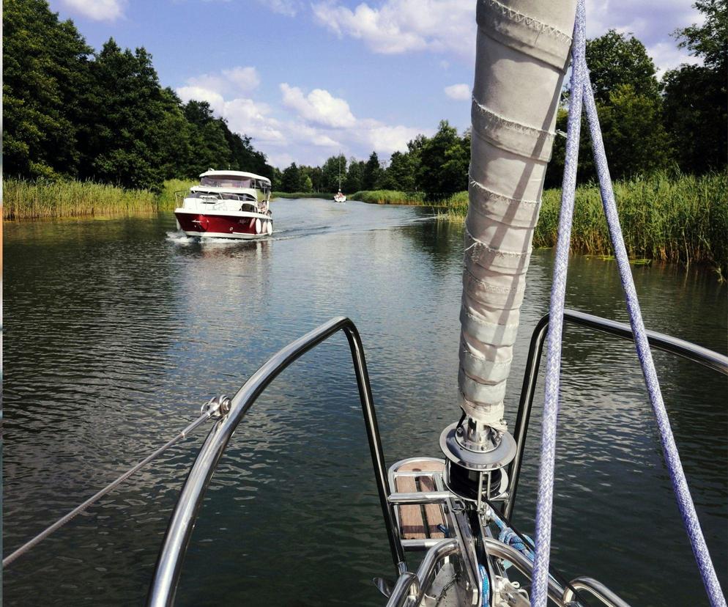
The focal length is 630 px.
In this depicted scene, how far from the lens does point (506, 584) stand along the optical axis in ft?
5.41

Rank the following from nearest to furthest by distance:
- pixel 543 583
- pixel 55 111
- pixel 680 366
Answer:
1. pixel 543 583
2. pixel 680 366
3. pixel 55 111

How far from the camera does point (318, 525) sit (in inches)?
153

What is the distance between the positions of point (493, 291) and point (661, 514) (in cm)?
343

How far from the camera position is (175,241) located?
19922 mm

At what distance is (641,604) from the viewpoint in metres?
3.29

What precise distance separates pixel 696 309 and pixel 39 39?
35994 millimetres

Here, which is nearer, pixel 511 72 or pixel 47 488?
pixel 511 72

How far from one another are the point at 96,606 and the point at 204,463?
7.48 ft

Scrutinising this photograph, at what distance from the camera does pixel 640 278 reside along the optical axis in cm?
1337

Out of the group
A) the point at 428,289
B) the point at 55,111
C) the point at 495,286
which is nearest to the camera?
the point at 495,286

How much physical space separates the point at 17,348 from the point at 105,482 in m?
3.87

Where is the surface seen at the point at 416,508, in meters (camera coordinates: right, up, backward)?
(0.21, -0.83, -2.53)

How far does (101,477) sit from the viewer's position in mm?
4363

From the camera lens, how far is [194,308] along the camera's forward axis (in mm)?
9930

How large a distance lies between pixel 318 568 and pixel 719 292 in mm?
10743

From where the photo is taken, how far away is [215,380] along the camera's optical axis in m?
6.33

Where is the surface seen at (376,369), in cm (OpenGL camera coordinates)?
(13, -72, -684)

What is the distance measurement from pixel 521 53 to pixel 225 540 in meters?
3.29

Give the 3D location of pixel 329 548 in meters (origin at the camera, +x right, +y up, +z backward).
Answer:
(-0.20, -1.44, -3.67)

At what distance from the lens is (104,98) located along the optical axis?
43875 mm

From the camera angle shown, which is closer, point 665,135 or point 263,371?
point 263,371

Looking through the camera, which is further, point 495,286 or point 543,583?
point 495,286
